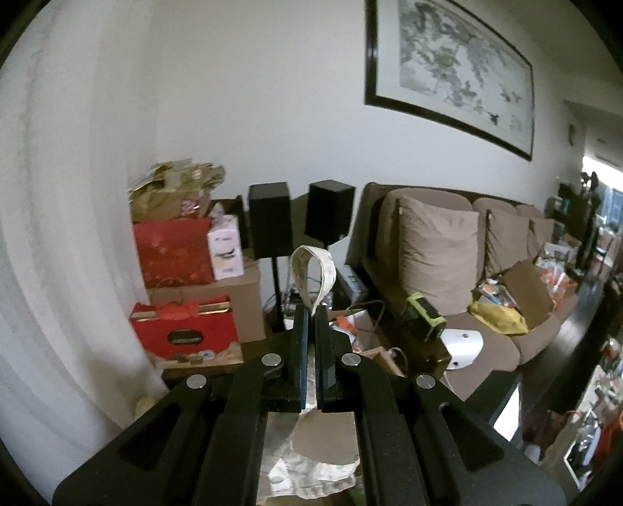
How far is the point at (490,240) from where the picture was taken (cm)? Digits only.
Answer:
111.7
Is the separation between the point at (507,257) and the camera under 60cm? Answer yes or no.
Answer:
no
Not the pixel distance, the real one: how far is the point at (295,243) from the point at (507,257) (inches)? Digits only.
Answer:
51.2
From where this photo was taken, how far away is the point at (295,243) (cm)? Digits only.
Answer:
115.7
